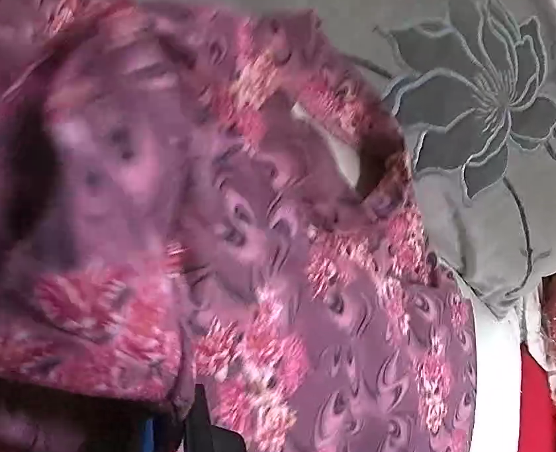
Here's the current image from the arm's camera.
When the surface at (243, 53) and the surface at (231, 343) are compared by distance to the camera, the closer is the surface at (231, 343).
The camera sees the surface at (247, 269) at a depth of 17.1 cm.
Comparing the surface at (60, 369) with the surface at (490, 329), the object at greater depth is the surface at (490, 329).
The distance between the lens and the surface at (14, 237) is 7.6 cm.
